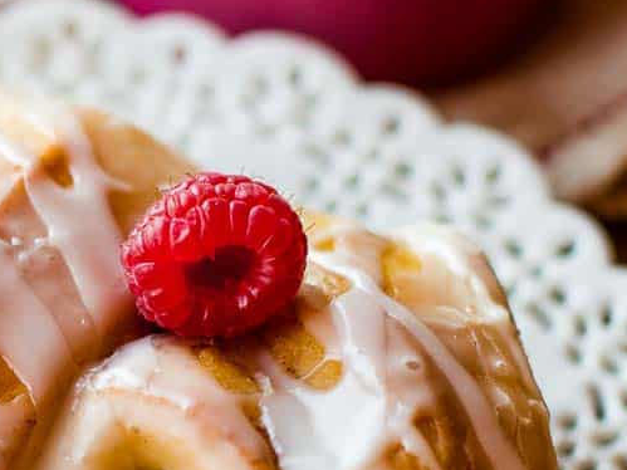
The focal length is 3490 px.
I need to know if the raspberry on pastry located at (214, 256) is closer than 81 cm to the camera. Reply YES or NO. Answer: YES
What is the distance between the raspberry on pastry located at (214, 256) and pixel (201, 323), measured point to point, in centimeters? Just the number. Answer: 0.8
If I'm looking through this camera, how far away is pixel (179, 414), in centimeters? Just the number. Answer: 39.3
